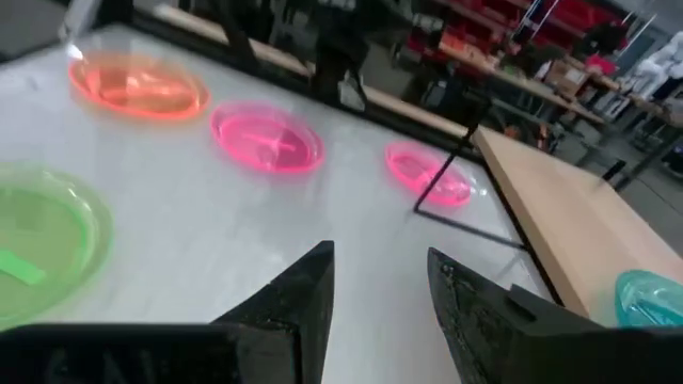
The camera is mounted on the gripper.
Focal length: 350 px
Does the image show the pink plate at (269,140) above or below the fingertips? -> above
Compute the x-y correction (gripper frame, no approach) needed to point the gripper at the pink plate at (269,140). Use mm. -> left 112 millimeters, down 42 millimeters
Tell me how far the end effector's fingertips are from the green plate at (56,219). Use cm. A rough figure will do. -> approximately 29 centimeters
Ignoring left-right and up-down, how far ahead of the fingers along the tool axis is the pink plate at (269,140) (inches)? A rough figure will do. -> approximately 15 inches
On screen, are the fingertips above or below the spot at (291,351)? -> above
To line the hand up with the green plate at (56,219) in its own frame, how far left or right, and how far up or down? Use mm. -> left 239 millimeters, down 59 millimeters
